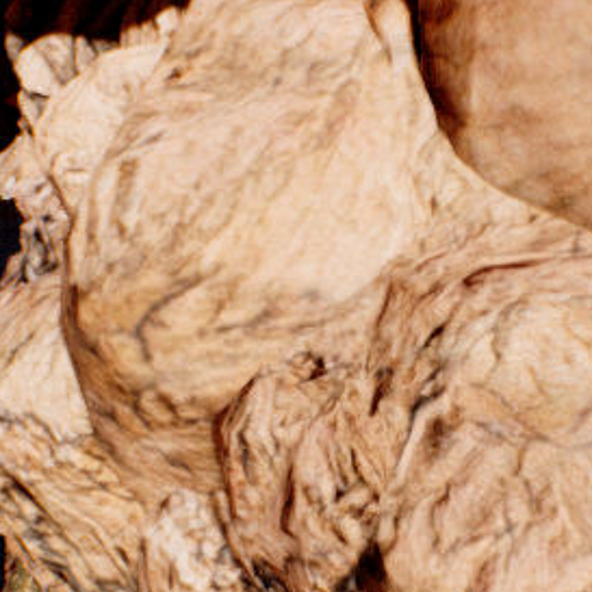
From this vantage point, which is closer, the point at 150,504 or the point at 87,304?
the point at 87,304

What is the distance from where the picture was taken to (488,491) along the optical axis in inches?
157

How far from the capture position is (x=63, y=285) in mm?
7555

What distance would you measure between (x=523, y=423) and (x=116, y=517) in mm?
5772

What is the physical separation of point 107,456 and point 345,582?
4135 mm

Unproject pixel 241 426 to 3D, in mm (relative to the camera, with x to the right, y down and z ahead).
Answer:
(-397, 1057, 5666)

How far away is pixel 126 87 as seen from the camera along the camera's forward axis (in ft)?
32.8

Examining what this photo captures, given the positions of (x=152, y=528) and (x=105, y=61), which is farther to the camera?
(x=105, y=61)

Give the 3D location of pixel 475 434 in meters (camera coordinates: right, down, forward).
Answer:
(1.14, 0.88, 4.20)

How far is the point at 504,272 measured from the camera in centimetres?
500

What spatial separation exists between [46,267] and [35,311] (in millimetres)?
5530

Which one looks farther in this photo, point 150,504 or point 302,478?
point 150,504

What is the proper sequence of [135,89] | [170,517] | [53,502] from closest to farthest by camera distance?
[170,517] < [53,502] < [135,89]

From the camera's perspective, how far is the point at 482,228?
18.6 ft

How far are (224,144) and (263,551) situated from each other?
11.9 feet

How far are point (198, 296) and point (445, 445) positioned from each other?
2.67 m

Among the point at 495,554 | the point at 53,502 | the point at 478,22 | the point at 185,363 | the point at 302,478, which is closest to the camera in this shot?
the point at 495,554

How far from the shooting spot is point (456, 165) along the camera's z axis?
19.9 ft

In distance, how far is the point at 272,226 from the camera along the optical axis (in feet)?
20.5

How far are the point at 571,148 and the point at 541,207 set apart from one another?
1.88ft

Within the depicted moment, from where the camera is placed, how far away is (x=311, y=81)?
6.91 metres

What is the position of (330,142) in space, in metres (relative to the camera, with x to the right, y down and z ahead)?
(0.37, -1.38, 6.54)

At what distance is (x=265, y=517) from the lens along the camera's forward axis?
5.48m
